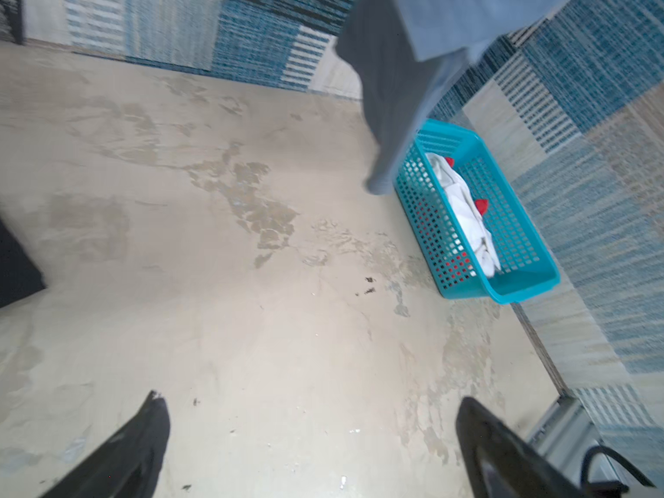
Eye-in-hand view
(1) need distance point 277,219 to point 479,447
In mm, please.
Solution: I get 385 millimeters.
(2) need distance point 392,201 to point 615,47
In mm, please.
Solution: I get 440 millimeters.
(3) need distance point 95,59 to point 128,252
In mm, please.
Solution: I get 290 millimeters.
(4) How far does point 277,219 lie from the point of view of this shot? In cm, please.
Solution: It's about 43.6 centimeters away.
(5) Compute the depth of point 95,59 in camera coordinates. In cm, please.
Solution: Approximately 39.1 centimeters.
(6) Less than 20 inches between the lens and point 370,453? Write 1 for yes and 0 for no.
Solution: 1
